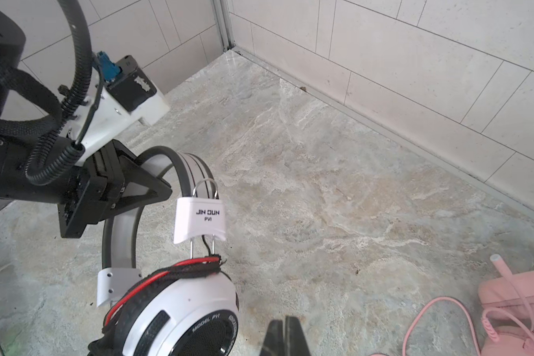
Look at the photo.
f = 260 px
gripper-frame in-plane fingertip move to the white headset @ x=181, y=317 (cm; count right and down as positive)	[-7, 8]
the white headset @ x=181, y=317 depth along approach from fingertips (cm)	7
